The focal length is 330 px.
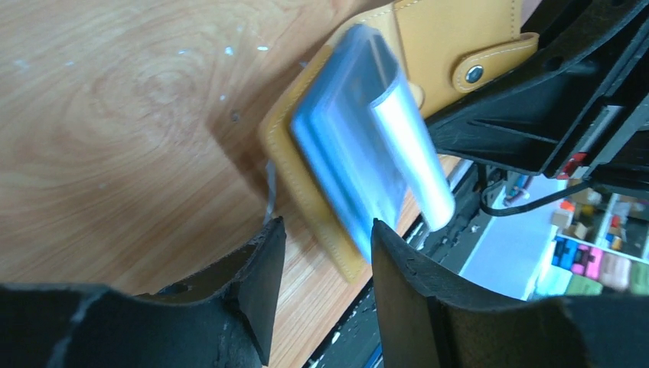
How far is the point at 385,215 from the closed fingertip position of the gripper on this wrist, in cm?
2.7

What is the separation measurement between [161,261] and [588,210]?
5.146m

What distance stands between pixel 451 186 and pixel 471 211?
57 mm

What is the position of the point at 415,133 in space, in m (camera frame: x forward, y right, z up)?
(0.139, 0.036, 0.023)

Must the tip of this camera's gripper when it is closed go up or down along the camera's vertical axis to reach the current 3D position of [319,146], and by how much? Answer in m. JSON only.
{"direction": "up", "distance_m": 0.032}

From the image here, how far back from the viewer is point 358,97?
5.11 inches

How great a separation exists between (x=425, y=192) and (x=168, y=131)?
10.7 cm

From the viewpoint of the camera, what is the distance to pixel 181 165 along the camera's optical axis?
4.49 inches

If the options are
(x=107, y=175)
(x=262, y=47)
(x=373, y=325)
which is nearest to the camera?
(x=107, y=175)

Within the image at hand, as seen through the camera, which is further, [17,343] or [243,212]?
[243,212]

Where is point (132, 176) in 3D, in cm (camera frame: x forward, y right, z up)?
(10.4, -6.3, 0.3)

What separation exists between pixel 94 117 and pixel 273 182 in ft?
0.227

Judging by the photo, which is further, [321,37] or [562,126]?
[562,126]

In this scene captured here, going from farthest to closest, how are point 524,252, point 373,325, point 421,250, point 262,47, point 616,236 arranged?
point 616,236, point 524,252, point 421,250, point 373,325, point 262,47

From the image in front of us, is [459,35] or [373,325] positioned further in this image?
[373,325]

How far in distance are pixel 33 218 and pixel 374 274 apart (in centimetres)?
10.8

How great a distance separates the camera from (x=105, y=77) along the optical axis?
0.092 metres

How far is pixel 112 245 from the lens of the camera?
0.104 meters

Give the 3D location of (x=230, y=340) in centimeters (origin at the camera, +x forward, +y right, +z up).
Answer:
(6.6, -2.0, -3.1)

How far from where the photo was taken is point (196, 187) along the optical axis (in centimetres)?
12.0

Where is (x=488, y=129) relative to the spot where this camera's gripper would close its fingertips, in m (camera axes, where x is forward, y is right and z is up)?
(0.037, 0.091, 0.050)

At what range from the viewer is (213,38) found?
4.37 inches

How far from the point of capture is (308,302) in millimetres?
183

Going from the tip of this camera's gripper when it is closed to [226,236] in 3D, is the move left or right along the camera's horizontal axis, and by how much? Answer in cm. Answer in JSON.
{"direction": "left", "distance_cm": 4.1}

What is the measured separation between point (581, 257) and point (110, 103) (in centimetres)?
448.1

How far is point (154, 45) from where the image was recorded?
0.325 feet

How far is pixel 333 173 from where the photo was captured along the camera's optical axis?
0.124 m
